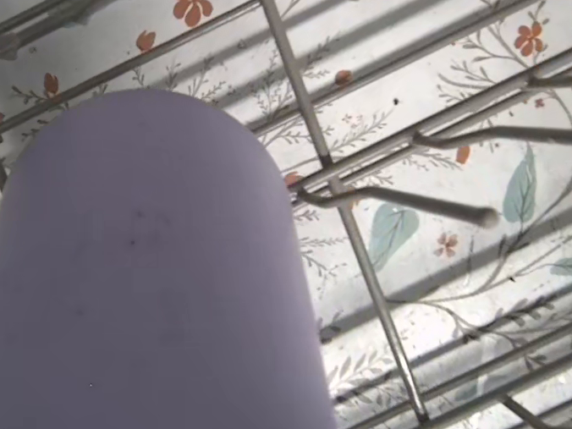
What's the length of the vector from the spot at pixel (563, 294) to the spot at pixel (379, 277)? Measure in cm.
8.3 cm.
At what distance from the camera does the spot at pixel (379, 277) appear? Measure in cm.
26.3 cm.
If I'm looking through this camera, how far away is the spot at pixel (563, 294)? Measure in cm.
29.0 cm.
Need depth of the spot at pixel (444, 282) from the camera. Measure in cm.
27.2 cm.
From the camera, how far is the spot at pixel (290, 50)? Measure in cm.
21.8 cm.
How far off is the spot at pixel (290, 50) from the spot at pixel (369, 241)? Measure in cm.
8.5 cm.
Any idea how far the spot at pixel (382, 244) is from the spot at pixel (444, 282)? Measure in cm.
3.2 cm.
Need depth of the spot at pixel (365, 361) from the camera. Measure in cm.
26.9 cm.
